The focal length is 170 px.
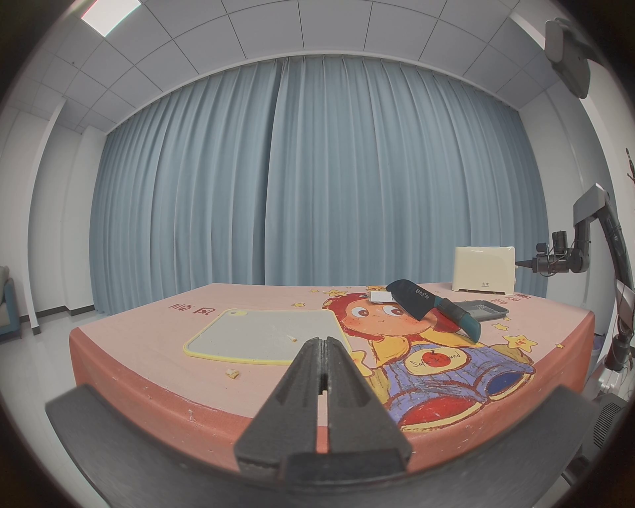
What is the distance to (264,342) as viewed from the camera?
249 mm

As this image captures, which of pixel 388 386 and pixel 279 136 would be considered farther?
pixel 279 136

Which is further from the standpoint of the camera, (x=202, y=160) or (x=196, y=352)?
(x=202, y=160)

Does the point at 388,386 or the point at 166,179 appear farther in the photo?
the point at 166,179

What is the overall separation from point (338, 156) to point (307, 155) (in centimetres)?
22.3

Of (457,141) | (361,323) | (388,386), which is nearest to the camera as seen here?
(388,386)

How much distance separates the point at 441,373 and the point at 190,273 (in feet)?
5.074

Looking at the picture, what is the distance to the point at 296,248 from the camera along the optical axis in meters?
1.145

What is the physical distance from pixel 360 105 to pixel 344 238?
45.90 inches

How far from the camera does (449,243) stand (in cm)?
112.2

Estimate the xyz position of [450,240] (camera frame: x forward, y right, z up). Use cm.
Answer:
(112.1, 102.1, 8.8)

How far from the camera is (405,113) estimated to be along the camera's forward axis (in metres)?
1.123

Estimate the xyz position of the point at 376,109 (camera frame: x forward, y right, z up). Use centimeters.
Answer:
(112.4, 48.8, 117.5)

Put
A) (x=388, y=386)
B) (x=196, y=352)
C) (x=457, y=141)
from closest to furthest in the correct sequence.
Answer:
1. (x=388, y=386)
2. (x=196, y=352)
3. (x=457, y=141)

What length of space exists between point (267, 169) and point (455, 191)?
4.838 ft

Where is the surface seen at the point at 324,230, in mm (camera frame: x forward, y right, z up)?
(1144, 45, 150)

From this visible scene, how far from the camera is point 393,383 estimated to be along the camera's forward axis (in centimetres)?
15.5

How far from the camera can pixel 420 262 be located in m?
1.160

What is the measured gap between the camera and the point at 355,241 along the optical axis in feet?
3.726

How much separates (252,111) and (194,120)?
650 millimetres

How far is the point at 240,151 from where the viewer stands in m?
1.154

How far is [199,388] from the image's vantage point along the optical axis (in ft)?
0.446

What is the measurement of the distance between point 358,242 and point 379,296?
731mm
